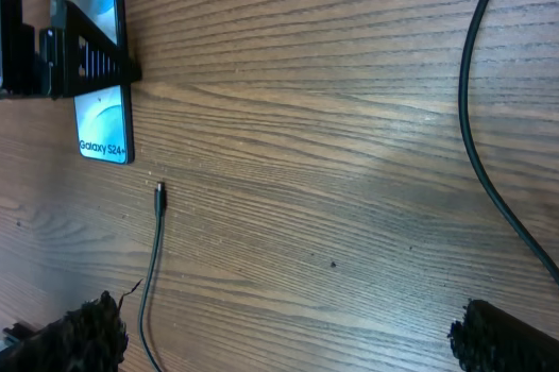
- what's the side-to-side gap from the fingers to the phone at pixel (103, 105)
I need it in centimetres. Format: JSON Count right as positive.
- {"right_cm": -18.7}
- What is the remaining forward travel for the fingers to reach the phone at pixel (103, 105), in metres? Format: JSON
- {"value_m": 0.258}
